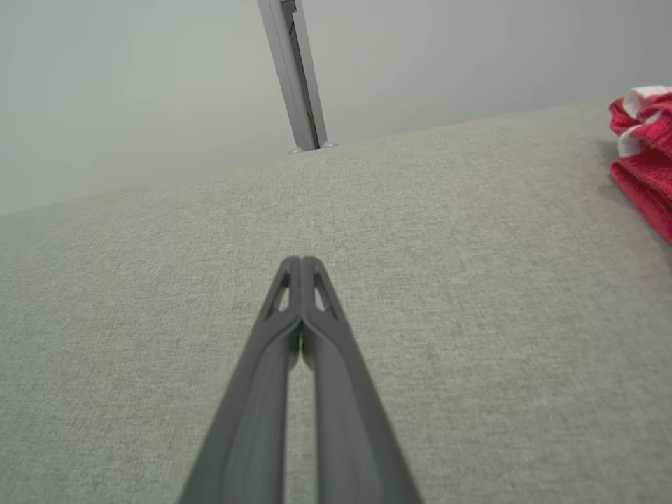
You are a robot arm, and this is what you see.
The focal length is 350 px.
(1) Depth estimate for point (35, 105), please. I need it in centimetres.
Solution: 60.8 cm.
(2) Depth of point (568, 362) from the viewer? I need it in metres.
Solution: 0.155 m.
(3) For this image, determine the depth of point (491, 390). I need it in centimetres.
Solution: 15.0 cm.
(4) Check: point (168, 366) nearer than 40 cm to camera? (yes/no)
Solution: Yes.
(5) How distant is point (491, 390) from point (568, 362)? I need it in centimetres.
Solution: 3.7 cm.
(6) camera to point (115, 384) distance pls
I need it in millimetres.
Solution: 175 mm.
